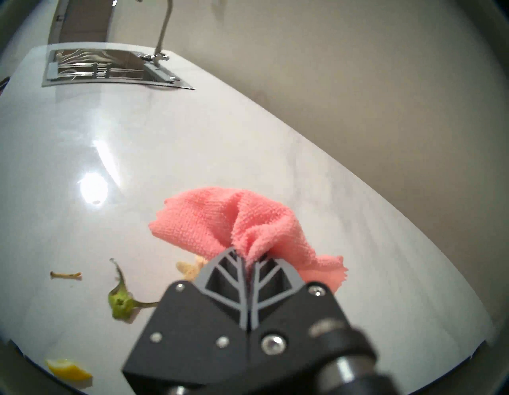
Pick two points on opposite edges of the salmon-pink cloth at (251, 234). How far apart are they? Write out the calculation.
True span ≈ 3.9 cm
Endpoints: (245, 260), (261, 195)
Span in pixels = sqrt((261 - 245)^2 + (260 - 195)^2) = 67 px
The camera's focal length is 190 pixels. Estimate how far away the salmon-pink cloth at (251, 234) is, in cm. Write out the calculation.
Depth = focal length * true span / span in pixels = 190 * 3.9 / 67 = 11.1 cm
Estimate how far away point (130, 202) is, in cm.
21.2
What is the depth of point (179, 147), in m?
0.331
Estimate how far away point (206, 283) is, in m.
0.078
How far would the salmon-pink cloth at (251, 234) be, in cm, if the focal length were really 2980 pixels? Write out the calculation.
Depth = focal length * true span / span in pixels = 2980 * 3.9 / 67 = 173.5 cm
